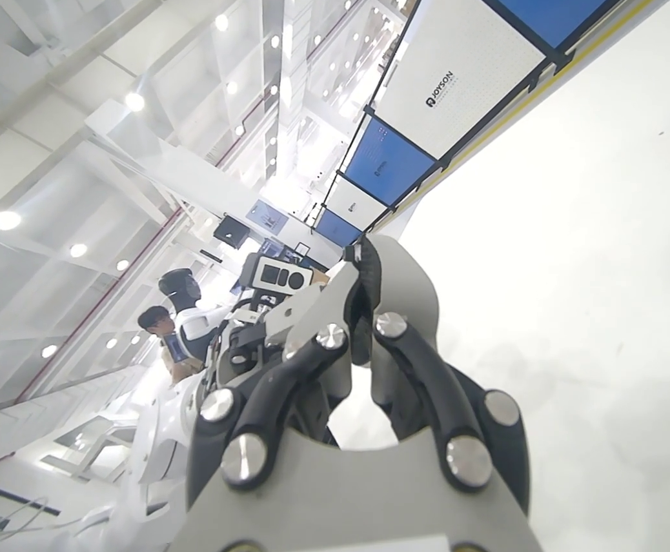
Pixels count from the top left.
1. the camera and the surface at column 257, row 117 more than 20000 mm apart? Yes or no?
no
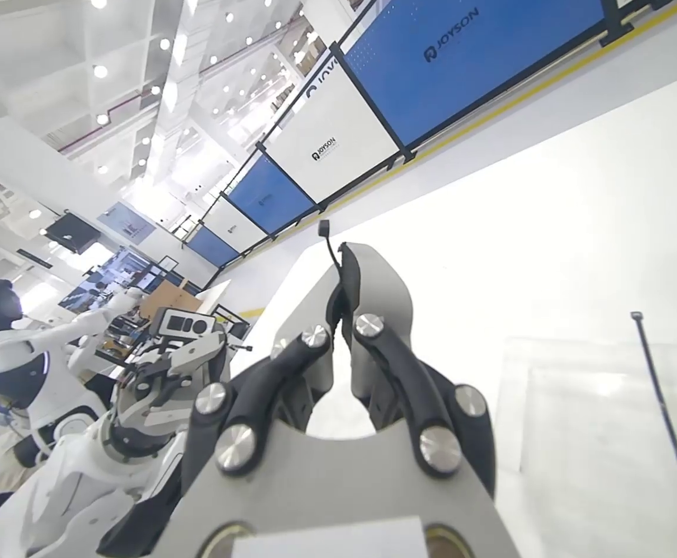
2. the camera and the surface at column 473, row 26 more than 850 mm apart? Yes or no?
yes
